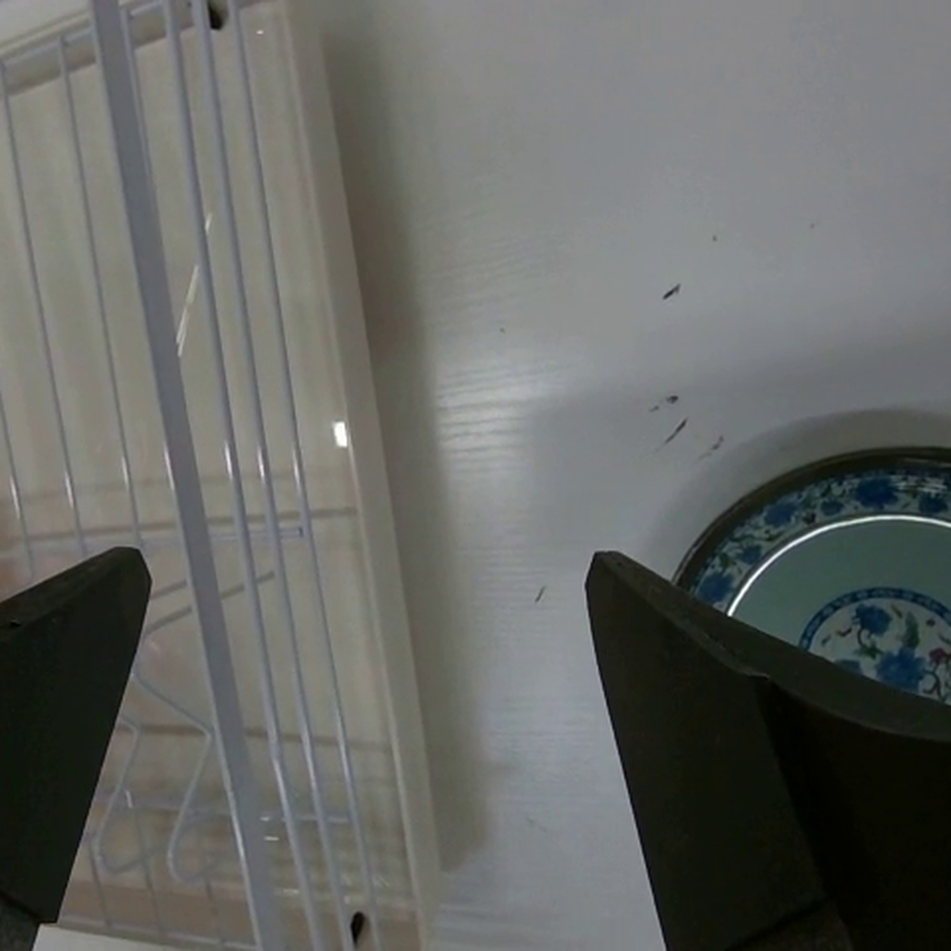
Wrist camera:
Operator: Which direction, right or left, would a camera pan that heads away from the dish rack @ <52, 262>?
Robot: right
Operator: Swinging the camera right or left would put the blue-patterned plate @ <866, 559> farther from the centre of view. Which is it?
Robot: left
